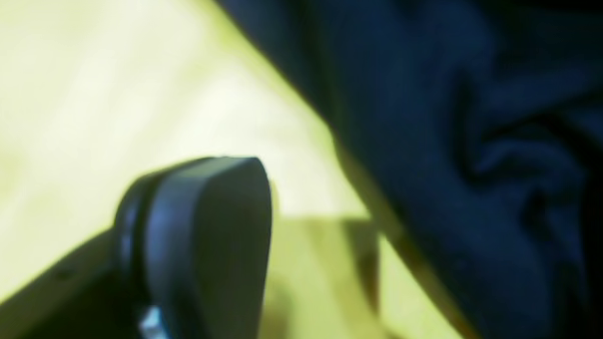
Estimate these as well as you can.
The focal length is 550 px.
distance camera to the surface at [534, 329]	4.8 inches
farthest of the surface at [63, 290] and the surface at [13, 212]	the surface at [13, 212]
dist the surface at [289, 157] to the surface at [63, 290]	3.0 inches
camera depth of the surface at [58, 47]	5.8 inches
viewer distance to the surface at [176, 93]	6.0 inches
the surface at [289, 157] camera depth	5.6 inches
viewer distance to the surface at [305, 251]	6.2 inches
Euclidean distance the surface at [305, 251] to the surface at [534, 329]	2.6 inches
